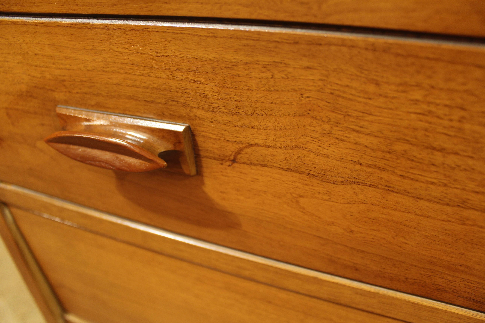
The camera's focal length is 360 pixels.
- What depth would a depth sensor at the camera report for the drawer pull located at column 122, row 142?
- Around 22.1 cm.
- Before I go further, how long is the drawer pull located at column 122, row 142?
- Around 9.7 cm.
